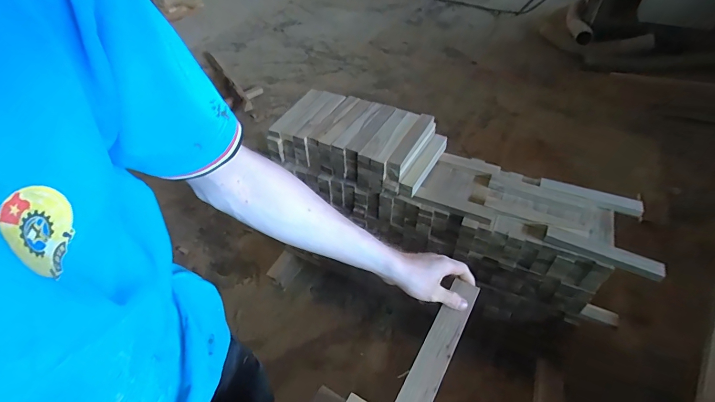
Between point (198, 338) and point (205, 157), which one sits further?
point (198, 338)

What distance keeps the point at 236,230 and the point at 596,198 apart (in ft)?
4.76

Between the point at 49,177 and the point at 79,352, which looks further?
the point at 79,352

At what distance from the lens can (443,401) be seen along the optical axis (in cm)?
120.0

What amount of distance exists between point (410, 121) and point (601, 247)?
567mm

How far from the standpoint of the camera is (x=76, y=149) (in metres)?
0.21

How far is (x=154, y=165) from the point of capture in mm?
305

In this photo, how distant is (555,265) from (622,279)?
0.83 m

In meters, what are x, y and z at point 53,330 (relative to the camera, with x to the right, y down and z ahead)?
(-0.165, 0.070, 0.200)

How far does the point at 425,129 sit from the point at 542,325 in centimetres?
71.9

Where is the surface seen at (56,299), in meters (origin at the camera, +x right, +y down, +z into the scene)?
(-0.160, 0.052, 0.195)

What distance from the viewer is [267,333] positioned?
139.1 cm

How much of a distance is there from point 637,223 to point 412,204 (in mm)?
1497

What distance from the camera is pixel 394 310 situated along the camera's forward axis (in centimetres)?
136.8

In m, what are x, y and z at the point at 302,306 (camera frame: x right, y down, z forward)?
(-0.224, 0.430, 1.493)

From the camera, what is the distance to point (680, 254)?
5.797 ft

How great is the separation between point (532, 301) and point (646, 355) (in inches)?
27.46

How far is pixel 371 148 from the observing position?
3.165 ft

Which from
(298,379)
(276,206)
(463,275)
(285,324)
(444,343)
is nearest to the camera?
(276,206)

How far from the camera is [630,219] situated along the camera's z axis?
1.84m

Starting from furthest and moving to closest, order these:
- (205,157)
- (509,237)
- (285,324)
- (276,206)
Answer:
1. (285,324)
2. (509,237)
3. (276,206)
4. (205,157)

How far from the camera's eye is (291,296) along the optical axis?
152.1cm

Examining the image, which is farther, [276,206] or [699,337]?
[699,337]
